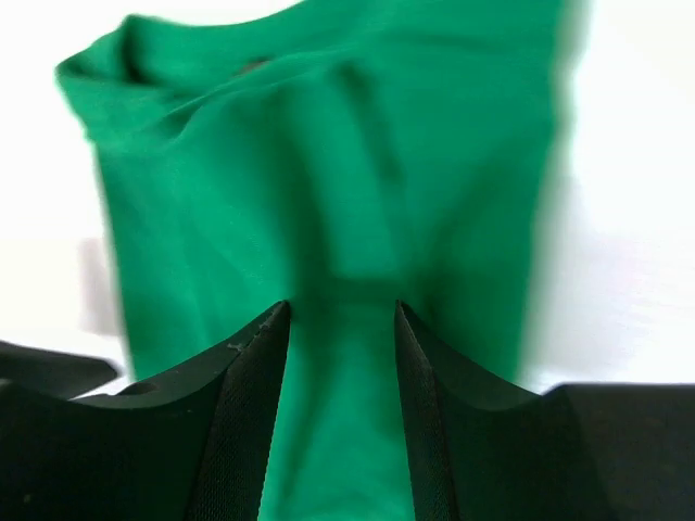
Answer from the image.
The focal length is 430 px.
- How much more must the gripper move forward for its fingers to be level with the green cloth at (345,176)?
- 37 mm
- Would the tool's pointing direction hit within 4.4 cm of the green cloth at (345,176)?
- Yep
